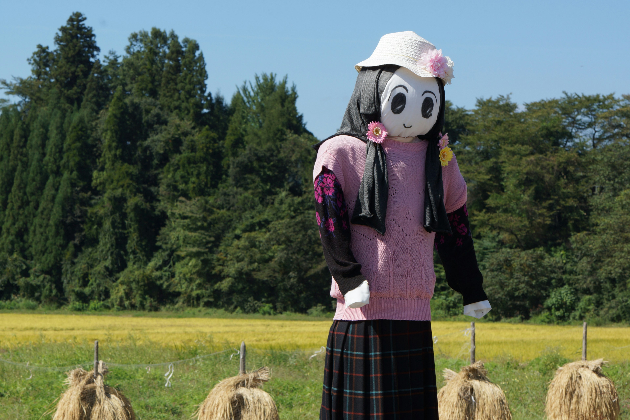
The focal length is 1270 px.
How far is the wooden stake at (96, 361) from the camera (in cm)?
1244.1
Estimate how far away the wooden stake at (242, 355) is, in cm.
1190.6
